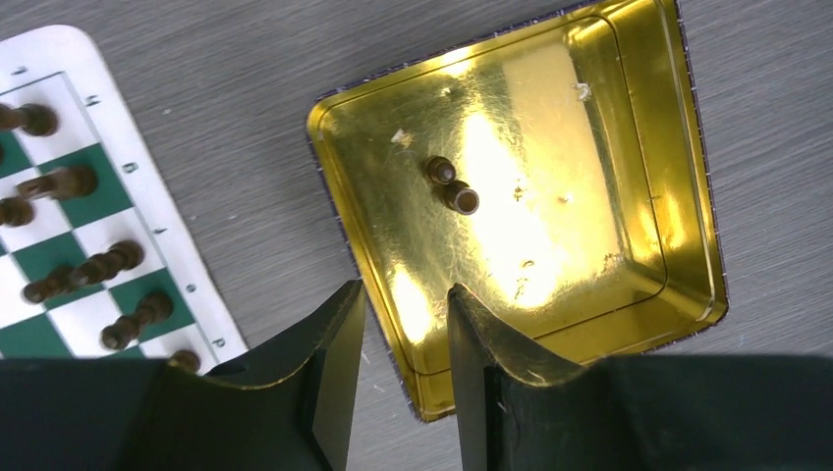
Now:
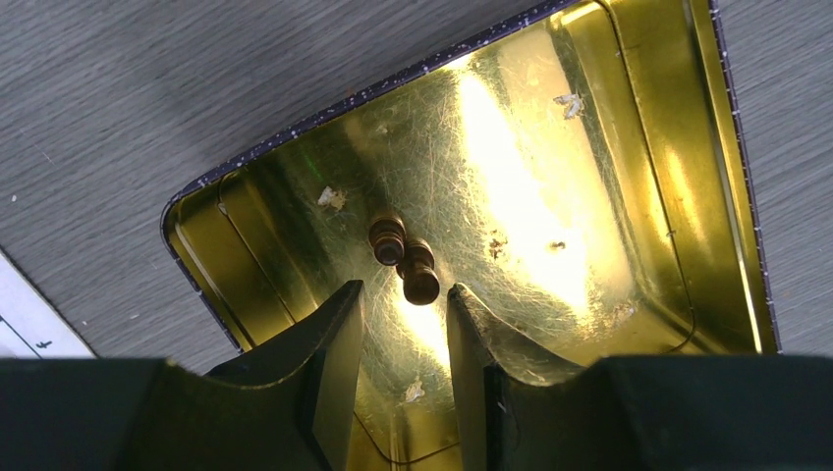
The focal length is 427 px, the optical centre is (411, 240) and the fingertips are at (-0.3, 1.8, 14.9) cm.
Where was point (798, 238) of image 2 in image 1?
[747, 218]
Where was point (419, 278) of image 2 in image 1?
[464, 196]
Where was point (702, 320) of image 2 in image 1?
[673, 274]
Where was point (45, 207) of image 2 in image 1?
[187, 121]
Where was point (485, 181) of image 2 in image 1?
[515, 140]
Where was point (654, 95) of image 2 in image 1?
[642, 88]
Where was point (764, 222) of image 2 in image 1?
[721, 202]
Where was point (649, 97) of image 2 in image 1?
[638, 92]
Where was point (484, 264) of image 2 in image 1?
[509, 205]
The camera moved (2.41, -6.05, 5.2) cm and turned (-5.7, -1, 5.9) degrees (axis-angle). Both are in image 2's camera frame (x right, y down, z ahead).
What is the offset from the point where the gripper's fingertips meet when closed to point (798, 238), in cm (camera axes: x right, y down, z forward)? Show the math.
In image 1: (747, 218)
Lens distortion: small
Without the rotation = (747, 218) rotated by (5.7, 1, -5.9) degrees = (758, 138)
Parallax in y = 138 − 238 = -100 px
Pixels from centre = 138 − 240 = -102 px
Depth = (focal length × move down − pixels from centre × move ahead) ÷ parallax = (427 × (-6.05) − (-102) × 5.2) ÷ (-100) = (-2583.35 − (-530.4)) ÷ (-100) = -2052.95 ÷ (-100) = 20.5 cm
Right of the camera ≈ 18.9 cm
Down from the camera ≈ -0.1 cm
Offset = (right, down, depth) − fingertips = (18.9, -0.1, 20.5) − (-0.3, 1.8, 14.9) = (19.2, -1.9, 5.6) cm
Is that point where the fingertips would close? no
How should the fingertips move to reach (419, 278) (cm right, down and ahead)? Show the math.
In image 1: (464, 196)
Lens distortion: small
Without the rotation = (464, 196) rotated by (5.7, 1, -5.9) degrees = (465, 147)
Parallax in y = 147 − 278 = -131 px
Pixels from centre = 147 − 240 = -93 px
Depth = (focal length × move down − pixels from centre × move ahead) ÷ parallax = (427 × (-6.05) − (-93) × 5.2) ÷ (-131) = (-2583.35 − (-483.6)) ÷ (-131) = -2099.75 ÷ (-131) = 16.0 cm
Right of the camera = (x − centre x) × depth ÷ focal length = (419 − 411) × 16.0 ÷ 427 = 0.3 cm
Down from the camera = (y − centre y) × depth ÷ focal length = (278 − 240) × 16.0 ÷ 427 = 1.4 cm
Offset = (right, down, depth) − fingertips = (0.3, 1.4, 16.0) − (-0.3, 1.8, 14.9) = (0.6, -0.4, 1.1) cm
Is that point where the fingertips would close? maybe
